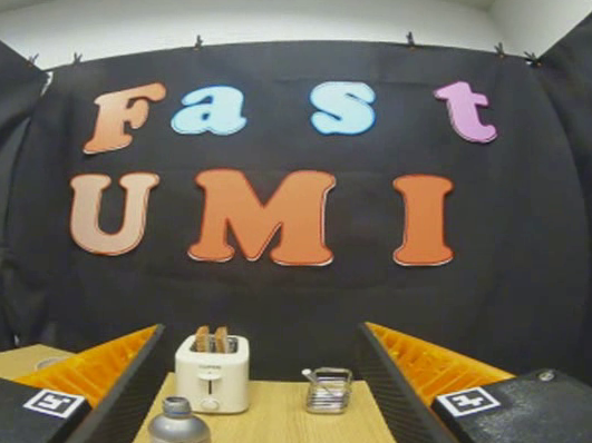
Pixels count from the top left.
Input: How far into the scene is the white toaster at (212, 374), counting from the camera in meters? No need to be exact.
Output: 0.57 metres.
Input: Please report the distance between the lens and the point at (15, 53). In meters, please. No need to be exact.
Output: 0.88 metres.
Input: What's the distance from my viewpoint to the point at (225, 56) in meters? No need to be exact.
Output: 1.06 metres.
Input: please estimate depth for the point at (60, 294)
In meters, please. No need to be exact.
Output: 0.95 metres.
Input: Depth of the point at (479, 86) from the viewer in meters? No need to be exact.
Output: 1.04 metres.
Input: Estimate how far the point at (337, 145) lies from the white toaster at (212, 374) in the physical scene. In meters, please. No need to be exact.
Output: 0.74 metres.
